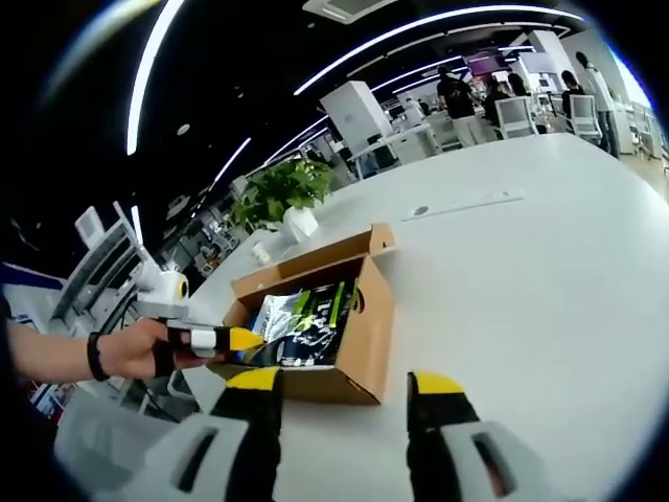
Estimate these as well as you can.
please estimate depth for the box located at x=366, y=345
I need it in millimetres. approximately 201 mm
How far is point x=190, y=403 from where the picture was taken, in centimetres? approximately 77.6 cm
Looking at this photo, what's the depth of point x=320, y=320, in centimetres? approximately 24.8 cm
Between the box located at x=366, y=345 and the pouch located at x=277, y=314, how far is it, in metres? approximately 0.149 m
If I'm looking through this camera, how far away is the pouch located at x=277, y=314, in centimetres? approximately 29.5 cm
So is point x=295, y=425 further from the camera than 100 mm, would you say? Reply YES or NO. YES
